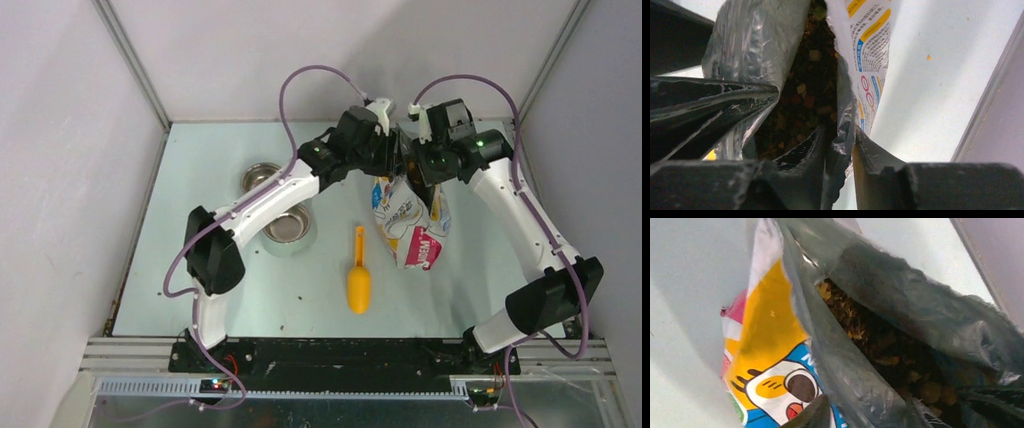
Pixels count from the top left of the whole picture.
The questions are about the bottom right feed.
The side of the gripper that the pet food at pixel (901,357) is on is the right.
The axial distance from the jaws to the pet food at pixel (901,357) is 10.3cm.
